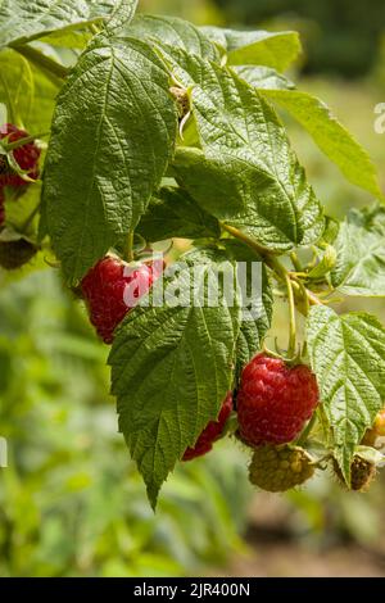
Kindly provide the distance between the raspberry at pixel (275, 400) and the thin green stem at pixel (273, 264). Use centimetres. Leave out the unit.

3.4

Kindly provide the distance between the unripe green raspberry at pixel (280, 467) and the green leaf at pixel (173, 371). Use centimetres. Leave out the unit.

4.7

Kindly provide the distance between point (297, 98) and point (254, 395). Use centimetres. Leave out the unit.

8.0

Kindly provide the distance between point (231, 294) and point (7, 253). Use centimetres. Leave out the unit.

8.8

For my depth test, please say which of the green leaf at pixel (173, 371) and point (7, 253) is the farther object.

point (7, 253)

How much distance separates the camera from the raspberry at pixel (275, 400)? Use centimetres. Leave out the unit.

37.2

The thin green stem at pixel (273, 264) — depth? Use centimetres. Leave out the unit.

37.7

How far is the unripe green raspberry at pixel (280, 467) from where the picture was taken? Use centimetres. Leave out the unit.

38.3

